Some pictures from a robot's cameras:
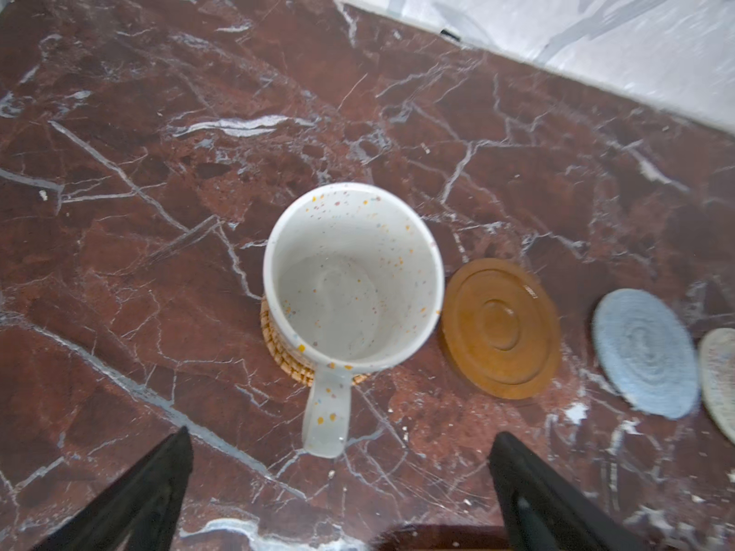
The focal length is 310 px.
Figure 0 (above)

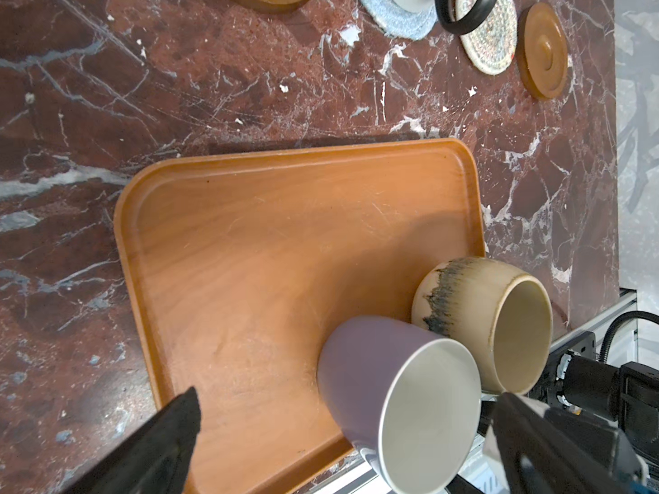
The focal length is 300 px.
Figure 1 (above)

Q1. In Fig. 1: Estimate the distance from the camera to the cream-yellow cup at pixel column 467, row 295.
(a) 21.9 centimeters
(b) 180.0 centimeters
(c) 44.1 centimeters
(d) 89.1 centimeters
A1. (a) 21.9 centimeters

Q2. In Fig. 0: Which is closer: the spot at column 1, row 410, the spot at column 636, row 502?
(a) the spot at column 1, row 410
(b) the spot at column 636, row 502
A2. (a) the spot at column 1, row 410

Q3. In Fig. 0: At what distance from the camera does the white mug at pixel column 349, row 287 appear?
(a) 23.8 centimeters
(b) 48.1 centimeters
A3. (a) 23.8 centimeters

